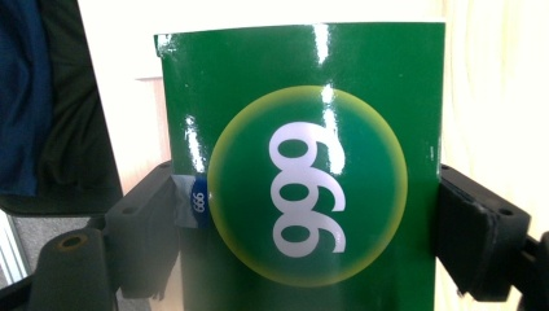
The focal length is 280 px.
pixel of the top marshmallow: Not visible
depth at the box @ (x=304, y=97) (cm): 7.3
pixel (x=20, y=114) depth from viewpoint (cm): 32.0
